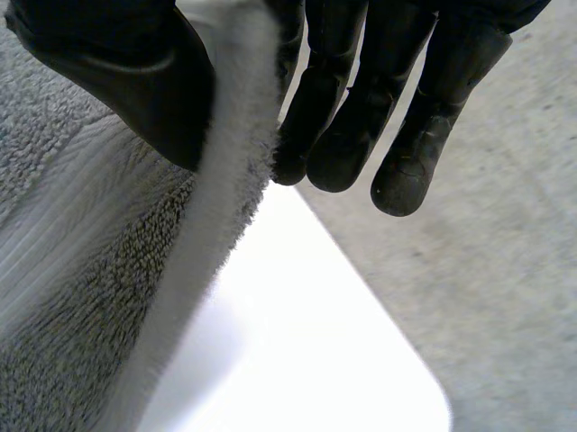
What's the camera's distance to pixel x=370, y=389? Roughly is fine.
Approx. 46 cm.
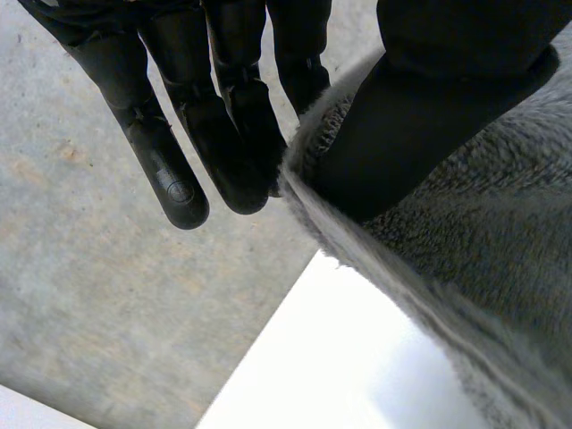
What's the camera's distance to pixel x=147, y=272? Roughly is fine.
Approx. 55 cm.
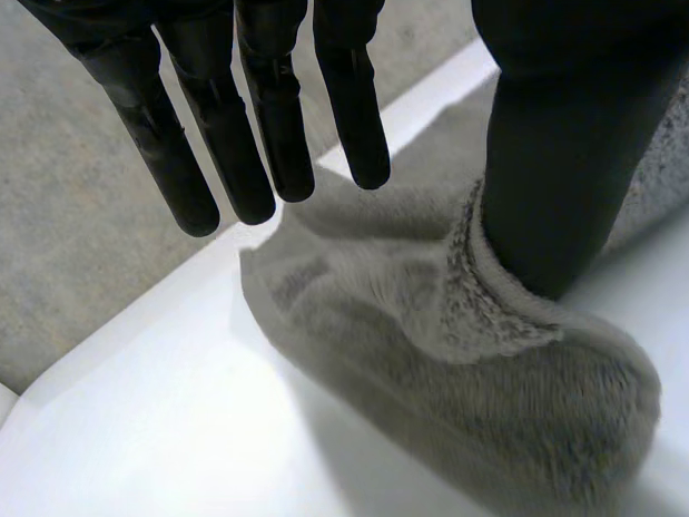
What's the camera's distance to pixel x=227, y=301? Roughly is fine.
Approx. 42 cm.
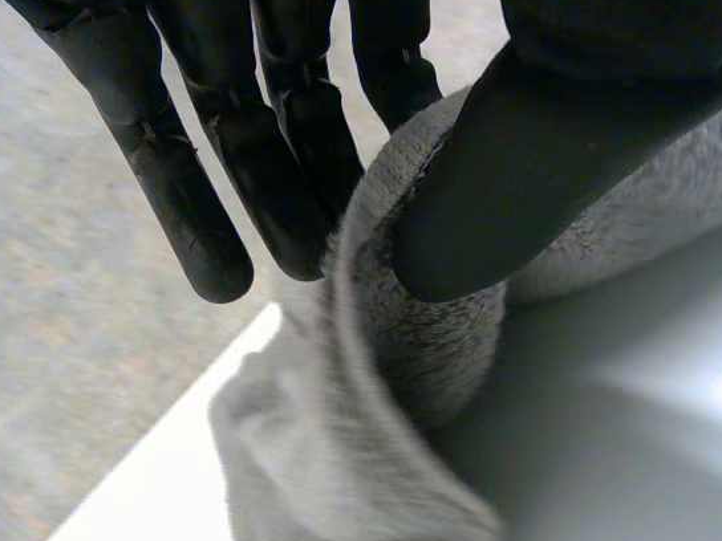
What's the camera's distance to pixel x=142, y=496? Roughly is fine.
Approx. 44 cm.
